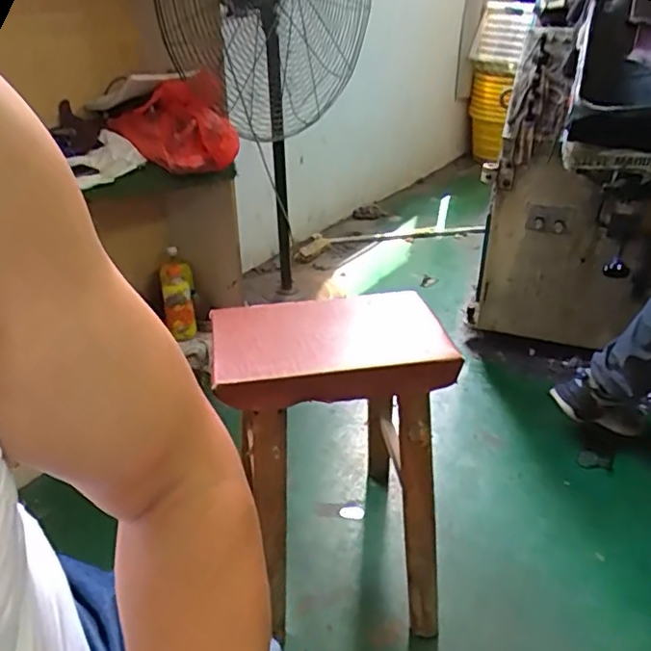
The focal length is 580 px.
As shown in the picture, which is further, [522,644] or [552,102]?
[552,102]

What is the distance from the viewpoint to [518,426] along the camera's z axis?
1.495 metres

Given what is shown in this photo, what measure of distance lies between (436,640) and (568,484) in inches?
20.89

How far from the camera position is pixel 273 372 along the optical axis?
2.724ft

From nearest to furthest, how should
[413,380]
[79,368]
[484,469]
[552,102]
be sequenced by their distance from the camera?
[79,368] → [413,380] → [484,469] → [552,102]

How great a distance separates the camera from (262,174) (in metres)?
1.969

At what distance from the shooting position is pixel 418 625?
3.315ft

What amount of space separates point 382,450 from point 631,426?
643mm

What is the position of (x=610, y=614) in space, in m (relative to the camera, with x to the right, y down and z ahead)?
(0.521, 0.530, 1.063)

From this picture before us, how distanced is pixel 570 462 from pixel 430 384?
732 mm

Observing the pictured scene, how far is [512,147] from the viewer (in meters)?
1.478

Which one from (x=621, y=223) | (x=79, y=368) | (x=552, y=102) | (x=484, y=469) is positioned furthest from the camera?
(x=552, y=102)

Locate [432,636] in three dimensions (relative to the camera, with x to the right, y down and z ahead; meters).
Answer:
(0.186, 0.538, 1.006)

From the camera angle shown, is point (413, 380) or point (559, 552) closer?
point (413, 380)

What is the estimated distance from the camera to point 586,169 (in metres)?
1.416

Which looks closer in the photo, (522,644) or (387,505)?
(522,644)

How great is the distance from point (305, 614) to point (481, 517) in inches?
16.89

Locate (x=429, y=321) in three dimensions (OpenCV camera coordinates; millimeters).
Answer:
(172, -7, 955)

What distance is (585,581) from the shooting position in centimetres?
112.8

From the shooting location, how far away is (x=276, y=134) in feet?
5.881

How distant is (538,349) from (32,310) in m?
1.735

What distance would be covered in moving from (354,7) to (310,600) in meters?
1.591

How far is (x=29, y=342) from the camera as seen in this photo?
0.227 metres
